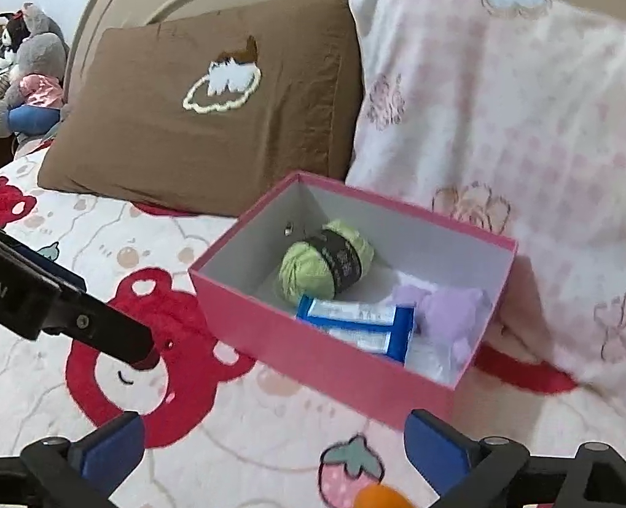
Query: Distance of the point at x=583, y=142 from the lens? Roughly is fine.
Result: ~39 centimetres
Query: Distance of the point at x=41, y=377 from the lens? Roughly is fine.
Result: ~46 centimetres
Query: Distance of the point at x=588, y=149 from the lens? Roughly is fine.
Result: ~39 centimetres
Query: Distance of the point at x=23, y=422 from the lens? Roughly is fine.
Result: ~41 centimetres
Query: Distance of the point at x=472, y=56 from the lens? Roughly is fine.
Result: ~44 centimetres
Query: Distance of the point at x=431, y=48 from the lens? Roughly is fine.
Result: ~46 centimetres
